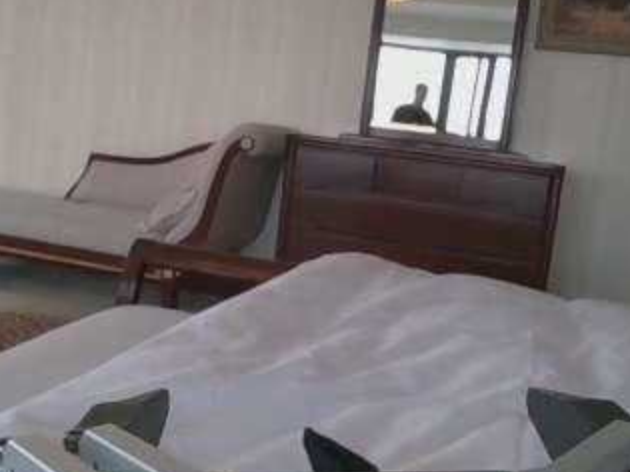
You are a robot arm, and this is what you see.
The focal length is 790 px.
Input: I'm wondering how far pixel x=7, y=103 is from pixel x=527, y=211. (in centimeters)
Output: 272.1 centimeters
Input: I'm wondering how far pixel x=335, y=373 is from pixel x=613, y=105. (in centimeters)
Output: 286.8 centimeters
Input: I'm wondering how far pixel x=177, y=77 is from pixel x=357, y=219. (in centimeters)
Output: 127.8 centimeters
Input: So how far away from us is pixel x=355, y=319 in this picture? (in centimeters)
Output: 126.6 centimeters
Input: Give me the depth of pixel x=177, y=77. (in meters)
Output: 3.893 meters
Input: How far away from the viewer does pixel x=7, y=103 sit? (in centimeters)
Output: 411.9 centimeters
